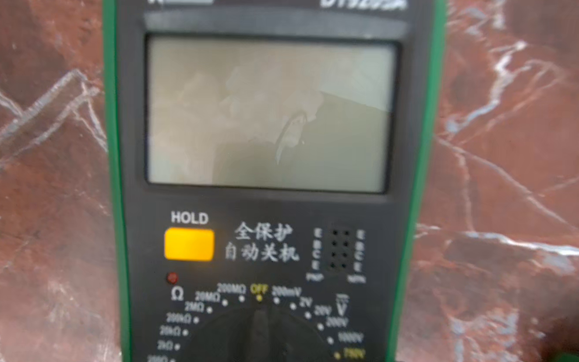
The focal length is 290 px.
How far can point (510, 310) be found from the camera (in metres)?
0.117

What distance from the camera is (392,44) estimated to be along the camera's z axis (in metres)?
0.081

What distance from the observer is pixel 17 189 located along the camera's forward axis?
0.089 metres

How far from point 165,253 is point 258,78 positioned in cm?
4.8

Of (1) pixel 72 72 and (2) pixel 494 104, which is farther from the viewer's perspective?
(2) pixel 494 104

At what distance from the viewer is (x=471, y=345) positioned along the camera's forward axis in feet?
0.379

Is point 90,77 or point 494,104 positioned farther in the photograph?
point 494,104

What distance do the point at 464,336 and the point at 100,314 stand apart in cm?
13.3

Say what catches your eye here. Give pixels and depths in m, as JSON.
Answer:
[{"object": "green-edged black multimeter", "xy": [270, 114], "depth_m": 0.077}]

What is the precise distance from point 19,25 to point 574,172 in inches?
7.51

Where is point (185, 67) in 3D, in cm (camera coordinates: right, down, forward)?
(-2.7, -2.7, 7.4)

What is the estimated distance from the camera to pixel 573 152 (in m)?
0.117

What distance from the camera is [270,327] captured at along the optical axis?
0.250ft

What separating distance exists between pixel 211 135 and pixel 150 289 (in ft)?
0.138

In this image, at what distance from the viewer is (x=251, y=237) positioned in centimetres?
7.5

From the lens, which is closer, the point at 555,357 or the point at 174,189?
the point at 174,189

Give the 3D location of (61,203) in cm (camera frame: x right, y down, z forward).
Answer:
(-8.0, 0.7, 9.1)

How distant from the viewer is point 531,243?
0.383 feet
